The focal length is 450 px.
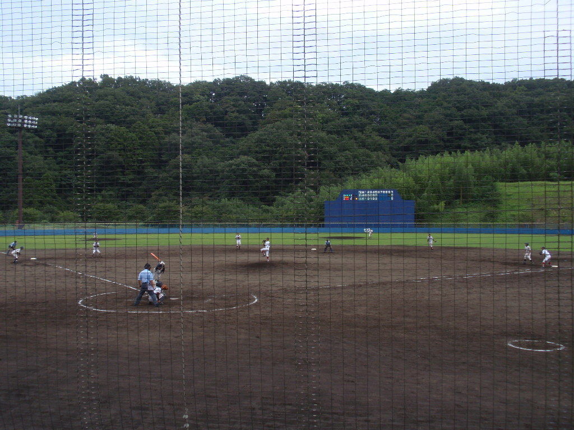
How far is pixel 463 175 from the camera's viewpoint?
17.6ft

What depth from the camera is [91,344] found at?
315 inches

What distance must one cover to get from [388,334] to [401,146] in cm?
518

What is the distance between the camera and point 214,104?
514cm

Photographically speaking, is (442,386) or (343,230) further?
(343,230)

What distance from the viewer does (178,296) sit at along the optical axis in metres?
14.3

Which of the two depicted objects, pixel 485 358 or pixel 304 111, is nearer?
pixel 304 111

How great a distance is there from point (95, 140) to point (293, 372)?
13.7ft

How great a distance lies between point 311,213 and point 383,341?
437 centimetres

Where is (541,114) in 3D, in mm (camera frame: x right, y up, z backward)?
(2648, 1048, -4637)

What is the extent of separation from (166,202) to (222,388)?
254 cm

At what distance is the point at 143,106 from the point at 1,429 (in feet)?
12.8

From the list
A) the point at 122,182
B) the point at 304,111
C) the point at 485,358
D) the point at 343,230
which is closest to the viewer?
the point at 304,111

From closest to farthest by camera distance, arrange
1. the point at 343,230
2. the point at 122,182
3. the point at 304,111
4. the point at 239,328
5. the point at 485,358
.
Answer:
the point at 304,111
the point at 122,182
the point at 485,358
the point at 239,328
the point at 343,230

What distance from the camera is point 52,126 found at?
5.79 metres

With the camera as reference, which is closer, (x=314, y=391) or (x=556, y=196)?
(x=556, y=196)

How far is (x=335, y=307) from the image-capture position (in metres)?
11.9

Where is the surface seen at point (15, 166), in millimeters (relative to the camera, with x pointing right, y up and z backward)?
(-3611, 652, -5918)

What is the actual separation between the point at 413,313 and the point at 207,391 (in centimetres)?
694

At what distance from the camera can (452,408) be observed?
5.29 meters

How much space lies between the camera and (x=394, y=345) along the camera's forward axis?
8273 mm

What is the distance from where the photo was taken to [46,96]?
5.62 metres

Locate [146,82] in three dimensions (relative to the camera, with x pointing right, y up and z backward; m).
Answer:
(-1.63, 1.55, -5.17)
